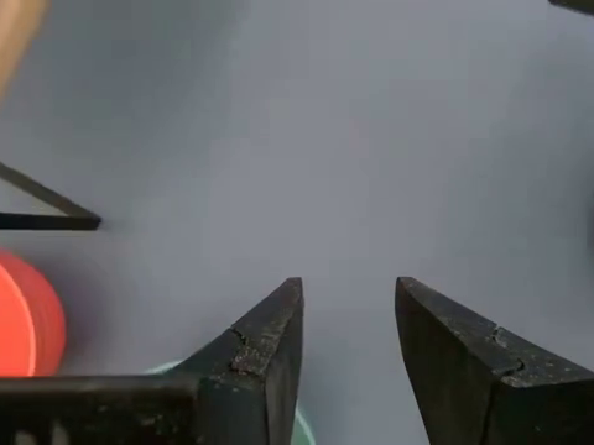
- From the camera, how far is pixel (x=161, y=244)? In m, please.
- 0.337m
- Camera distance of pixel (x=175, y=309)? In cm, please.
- 33.5cm
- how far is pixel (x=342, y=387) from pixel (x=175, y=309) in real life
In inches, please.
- 6.0in
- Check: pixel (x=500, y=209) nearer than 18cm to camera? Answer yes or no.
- no
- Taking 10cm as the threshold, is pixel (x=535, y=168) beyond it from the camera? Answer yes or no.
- yes
